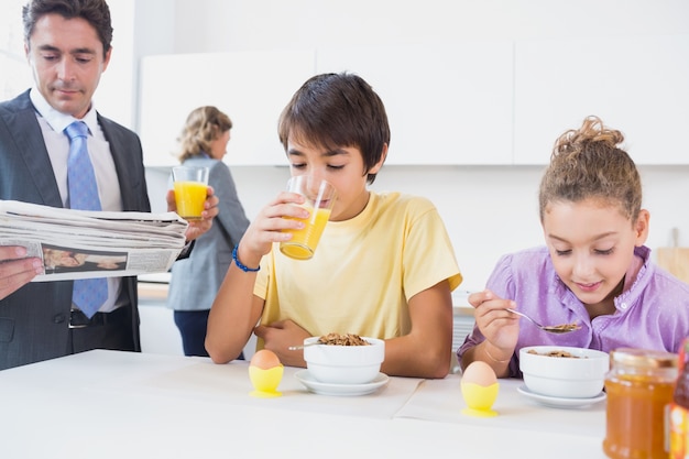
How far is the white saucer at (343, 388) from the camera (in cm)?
100.1
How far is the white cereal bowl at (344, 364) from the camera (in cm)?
99.6
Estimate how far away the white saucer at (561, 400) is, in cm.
94.4
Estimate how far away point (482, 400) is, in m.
0.911
